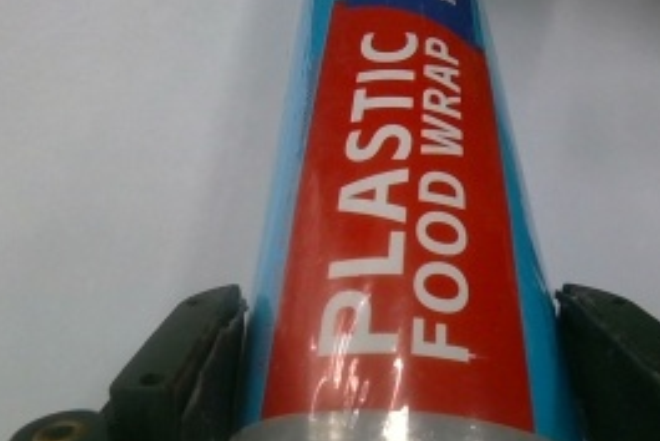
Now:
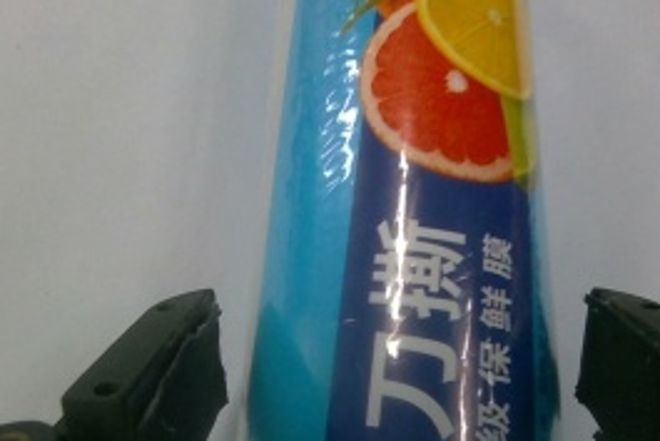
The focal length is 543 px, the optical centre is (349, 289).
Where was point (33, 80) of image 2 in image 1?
out of view
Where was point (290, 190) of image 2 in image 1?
moved
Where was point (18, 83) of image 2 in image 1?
out of view
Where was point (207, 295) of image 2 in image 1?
on the gripper
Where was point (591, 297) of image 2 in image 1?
on the gripper
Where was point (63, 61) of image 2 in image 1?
out of view
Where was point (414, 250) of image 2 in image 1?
moved
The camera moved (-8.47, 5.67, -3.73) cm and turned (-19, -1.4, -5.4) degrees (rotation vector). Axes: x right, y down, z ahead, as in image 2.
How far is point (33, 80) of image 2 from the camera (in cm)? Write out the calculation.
Match in image 1: out of view, so can't triangulate
Depth by eye: about 15.1 cm
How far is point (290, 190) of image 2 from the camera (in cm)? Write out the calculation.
Match in image 1: it moved, so can't triangulate
Depth by eye: about 8.3 cm
